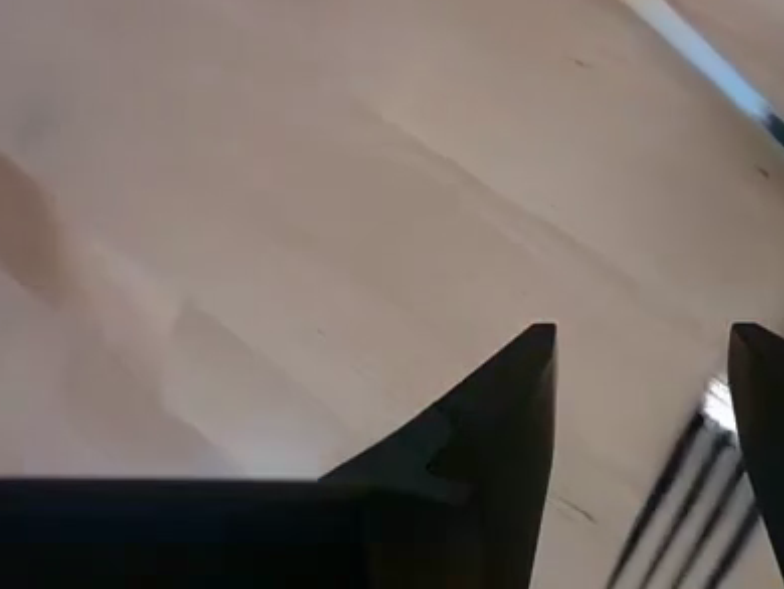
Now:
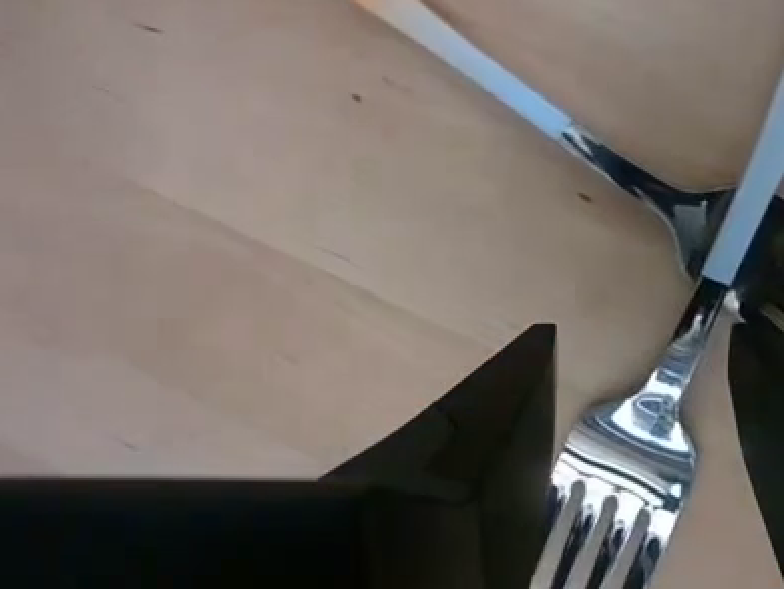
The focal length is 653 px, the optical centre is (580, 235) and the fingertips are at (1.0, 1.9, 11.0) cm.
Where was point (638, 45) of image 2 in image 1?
out of view
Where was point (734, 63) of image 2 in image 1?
out of view
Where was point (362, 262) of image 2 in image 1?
[554, 203]
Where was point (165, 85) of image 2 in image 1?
[421, 35]
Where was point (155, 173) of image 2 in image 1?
[394, 107]
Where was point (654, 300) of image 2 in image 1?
out of view
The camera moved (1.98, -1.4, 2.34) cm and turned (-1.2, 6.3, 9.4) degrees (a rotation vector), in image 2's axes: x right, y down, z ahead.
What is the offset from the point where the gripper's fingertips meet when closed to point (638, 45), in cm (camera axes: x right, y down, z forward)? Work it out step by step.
Same point in image 1: out of view, so can't triangulate
Depth by eye ≈ 10.7 cm
Right of the camera = (x - centre x) × depth / focal length = (638 - 580) × 10.7 / 653 = 1.0 cm
Down from the camera = (y - centre y) × depth / focal length = (45 - 235) × 10.7 / 653 = -3.1 cm
Offset = (right, down, depth) - fingertips = (1.0, -3.1, 10.7) - (1.0, 1.9, 11.0) = (0.0, -5.0, -0.3) cm
Would closing now pinch that exact spot? no
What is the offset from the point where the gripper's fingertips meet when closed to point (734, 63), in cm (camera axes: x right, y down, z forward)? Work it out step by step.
Same point in image 1: out of view, so can't triangulate
Depth by eye ≈ 10.4 cm
Right of the camera = (x - centre x) × depth / focal length = (734 - 580) × 10.4 / 653 = 2.5 cm
Down from the camera = (y - centre y) × depth / focal length = (63 - 235) × 10.4 / 653 = -2.7 cm
Offset = (right, down, depth) - fingertips = (2.5, -2.7, 10.4) - (1.0, 1.9, 11.0) = (1.5, -4.6, -0.6) cm
Would closing now pinch that exact spot? no
